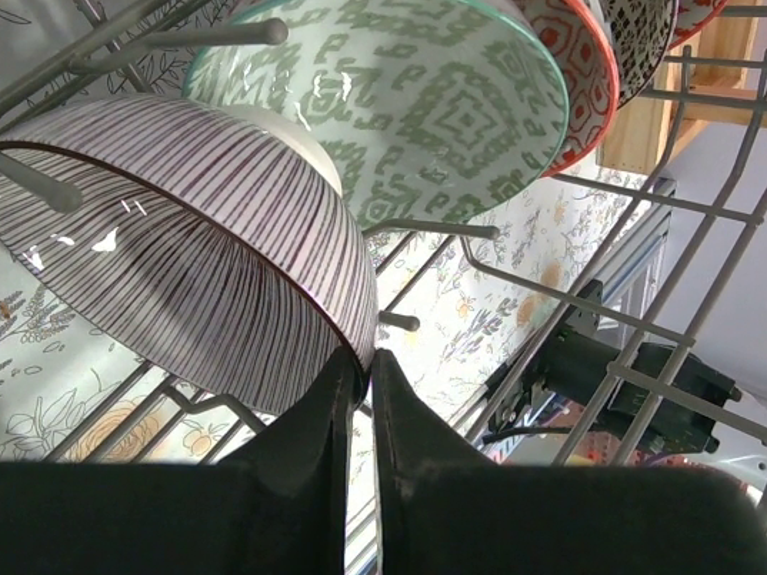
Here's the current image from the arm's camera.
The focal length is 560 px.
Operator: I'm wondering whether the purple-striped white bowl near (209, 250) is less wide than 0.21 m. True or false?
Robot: true
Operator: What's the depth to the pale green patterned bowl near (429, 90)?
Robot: ~0.214 m
